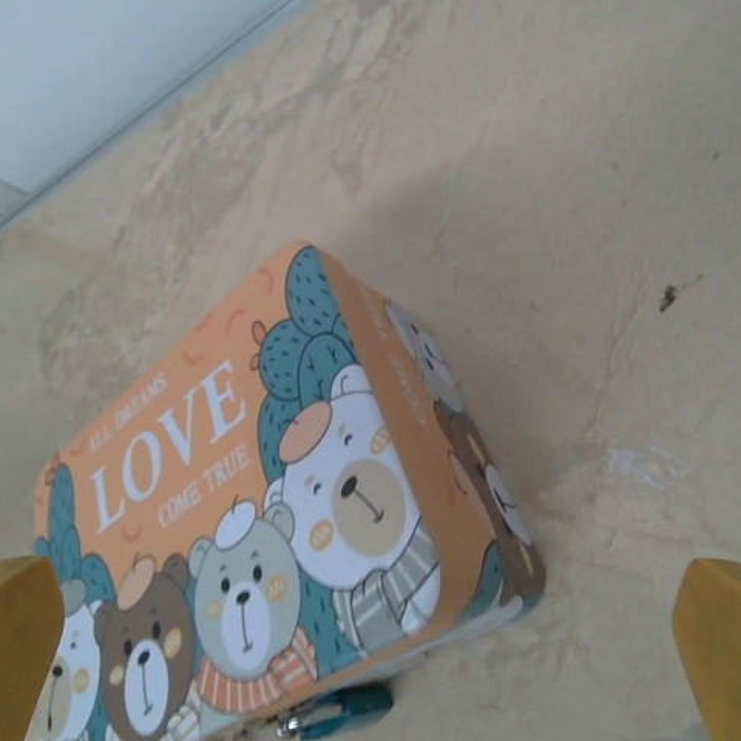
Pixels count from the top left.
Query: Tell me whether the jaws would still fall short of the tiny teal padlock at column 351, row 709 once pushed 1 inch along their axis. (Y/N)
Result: Y
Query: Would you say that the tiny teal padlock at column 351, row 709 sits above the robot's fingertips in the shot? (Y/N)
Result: N
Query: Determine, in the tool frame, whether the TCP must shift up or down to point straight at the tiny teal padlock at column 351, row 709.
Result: down
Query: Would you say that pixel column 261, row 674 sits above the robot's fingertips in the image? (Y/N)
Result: N
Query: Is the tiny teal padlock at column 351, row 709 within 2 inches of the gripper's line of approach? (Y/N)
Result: N
